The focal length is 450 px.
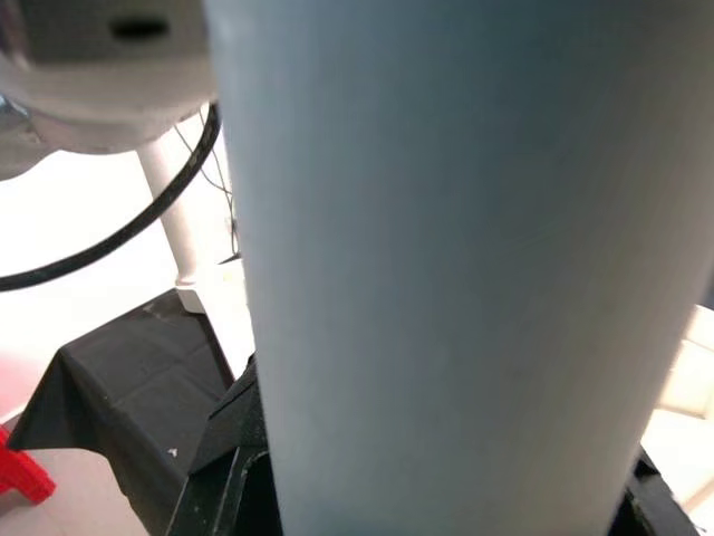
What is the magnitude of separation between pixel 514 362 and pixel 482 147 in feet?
0.074

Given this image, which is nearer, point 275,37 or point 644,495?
point 275,37

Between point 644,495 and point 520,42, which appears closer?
point 520,42

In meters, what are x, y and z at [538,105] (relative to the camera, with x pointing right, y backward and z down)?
(0.016, -0.039, -0.014)

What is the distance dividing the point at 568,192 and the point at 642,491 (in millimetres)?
49

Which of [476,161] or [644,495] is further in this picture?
[644,495]

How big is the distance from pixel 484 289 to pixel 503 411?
16 mm

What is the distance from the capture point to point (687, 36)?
0.038 metres

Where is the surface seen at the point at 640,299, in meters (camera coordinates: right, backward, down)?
(0.029, -0.046, 0.004)

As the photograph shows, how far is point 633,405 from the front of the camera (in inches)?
2.09

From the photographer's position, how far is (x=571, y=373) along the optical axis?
0.048 meters

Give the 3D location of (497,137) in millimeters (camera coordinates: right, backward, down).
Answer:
(13, -40, -11)

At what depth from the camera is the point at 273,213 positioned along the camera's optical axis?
4.9 cm

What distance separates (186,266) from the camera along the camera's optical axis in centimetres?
54.1

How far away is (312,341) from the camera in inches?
2.05

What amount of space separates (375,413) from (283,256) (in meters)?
0.021

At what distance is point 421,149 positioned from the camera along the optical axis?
4.1cm

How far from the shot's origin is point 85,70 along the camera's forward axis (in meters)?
0.100

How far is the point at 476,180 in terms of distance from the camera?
1.61 inches

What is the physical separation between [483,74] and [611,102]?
12 mm
